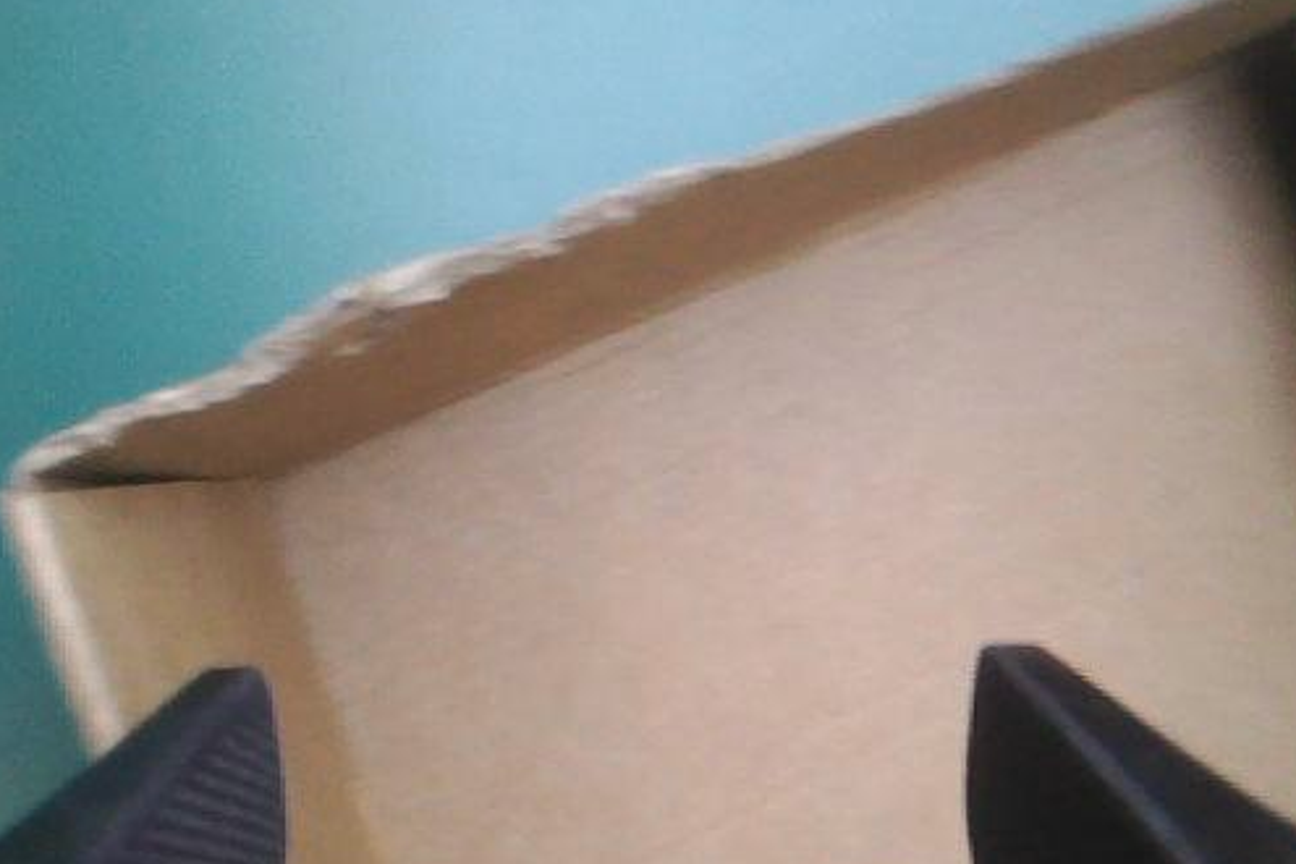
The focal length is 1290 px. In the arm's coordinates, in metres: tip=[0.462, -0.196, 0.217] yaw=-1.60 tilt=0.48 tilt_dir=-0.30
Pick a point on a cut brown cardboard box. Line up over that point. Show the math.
Cut brown cardboard box: at (616, 532)
Where the gripper would land: (528, 640)
Offset right in the picture: about 0.017 m
Offset up in the picture: about 0.021 m
Picture right, in the arm's axes = (cos(yaw), sin(yaw)) = (cos(-1.60), sin(-1.60)) = (-0.029, -1.000)
Picture up, in the arm's axes = (-sin(yaw), cos(yaw)) = (1.000, -0.029)
Move = offset right * picture right + offset up * picture up = 0.017 * (-0.029, -1.000) + 0.021 * (1.000, -0.029) = (0.021, -0.018) m
Target = tip + move = (0.462, -0.196) + (0.021, -0.018) = (0.483, -0.214) m
Length of the move = sqrt(0.021^2 + (-0.018)^2) = 0.028 m
Lined up to begin with (within 0.02 m)? 0.028 >= 0.02, so no
